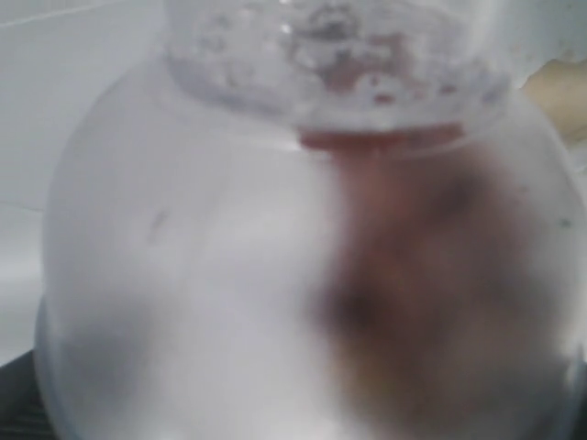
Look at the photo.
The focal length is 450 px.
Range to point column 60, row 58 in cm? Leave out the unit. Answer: 33.4
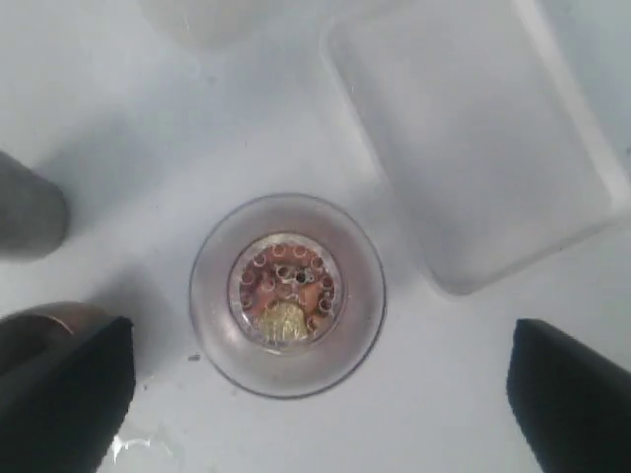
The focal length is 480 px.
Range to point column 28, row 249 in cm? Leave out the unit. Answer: 32.0
